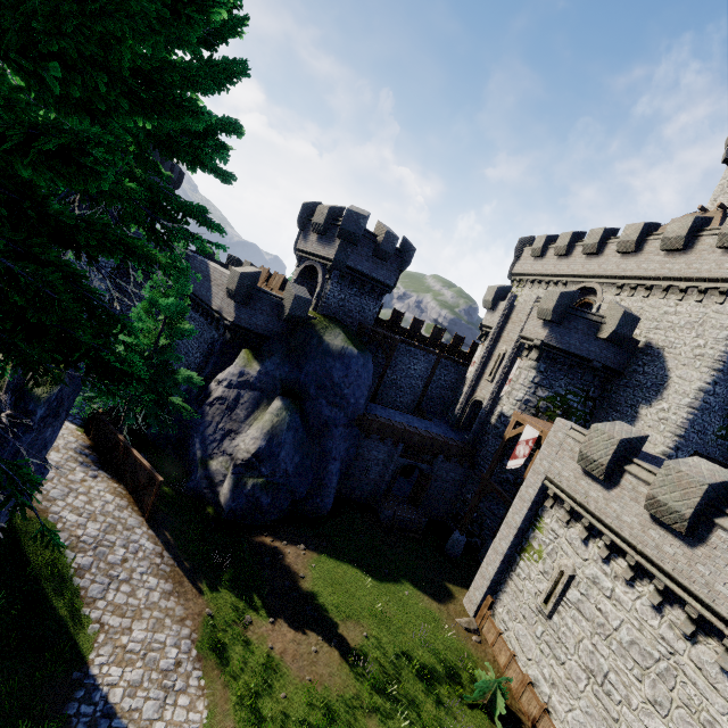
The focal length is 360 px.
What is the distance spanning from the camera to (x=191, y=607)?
13.0 meters

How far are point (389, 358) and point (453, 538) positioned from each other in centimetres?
1226

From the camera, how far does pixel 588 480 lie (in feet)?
48.4

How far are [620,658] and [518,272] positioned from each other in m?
29.4

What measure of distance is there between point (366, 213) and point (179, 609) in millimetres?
21479

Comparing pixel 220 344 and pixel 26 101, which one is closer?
pixel 26 101

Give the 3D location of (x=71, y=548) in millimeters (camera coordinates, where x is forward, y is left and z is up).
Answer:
(12320, 9914, -6256)

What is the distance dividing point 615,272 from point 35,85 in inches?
1143

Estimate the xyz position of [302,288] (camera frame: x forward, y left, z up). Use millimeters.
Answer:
(22562, 3843, 4689)

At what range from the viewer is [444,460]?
24.9 m

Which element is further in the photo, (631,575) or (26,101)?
(631,575)

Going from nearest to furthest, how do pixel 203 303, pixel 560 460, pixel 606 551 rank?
pixel 606 551 → pixel 560 460 → pixel 203 303

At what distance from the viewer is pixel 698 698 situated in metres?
10.2

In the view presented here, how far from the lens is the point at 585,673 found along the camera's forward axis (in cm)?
1306

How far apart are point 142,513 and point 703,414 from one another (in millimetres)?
26376

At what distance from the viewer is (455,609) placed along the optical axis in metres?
18.3

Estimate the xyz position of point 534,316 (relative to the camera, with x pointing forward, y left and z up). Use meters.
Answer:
(24.11, -11.26, 3.13)

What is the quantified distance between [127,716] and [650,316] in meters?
28.8

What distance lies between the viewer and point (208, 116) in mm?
4324

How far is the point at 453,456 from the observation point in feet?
82.0

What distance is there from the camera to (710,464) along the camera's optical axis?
38.4 feet

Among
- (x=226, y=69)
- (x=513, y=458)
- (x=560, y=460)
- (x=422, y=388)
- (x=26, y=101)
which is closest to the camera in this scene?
(x=26, y=101)

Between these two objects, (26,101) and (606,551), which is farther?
(606,551)
